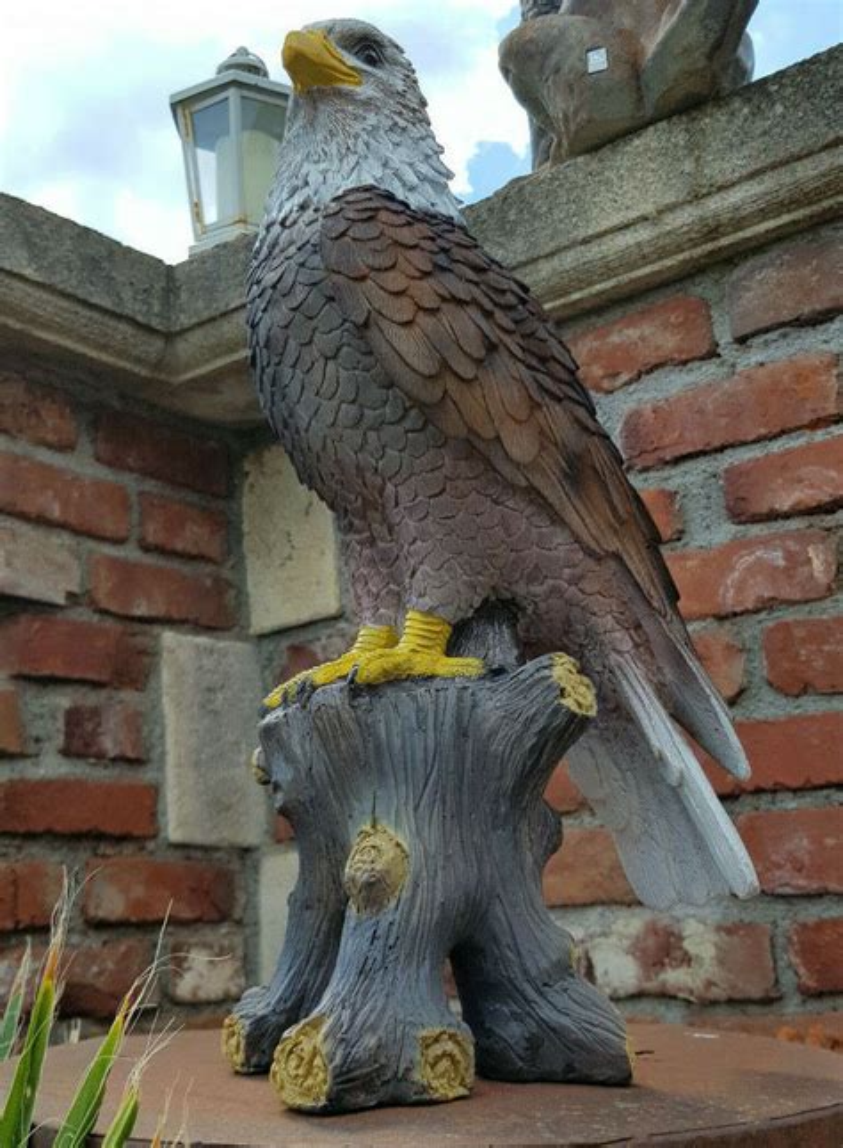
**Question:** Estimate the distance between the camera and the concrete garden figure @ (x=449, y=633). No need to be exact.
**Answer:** ~4 feet

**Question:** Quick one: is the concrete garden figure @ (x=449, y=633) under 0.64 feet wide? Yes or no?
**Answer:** no

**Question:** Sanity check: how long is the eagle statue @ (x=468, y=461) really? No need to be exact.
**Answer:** ~2 feet

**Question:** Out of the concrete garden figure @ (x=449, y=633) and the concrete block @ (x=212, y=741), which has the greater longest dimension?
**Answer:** the concrete garden figure

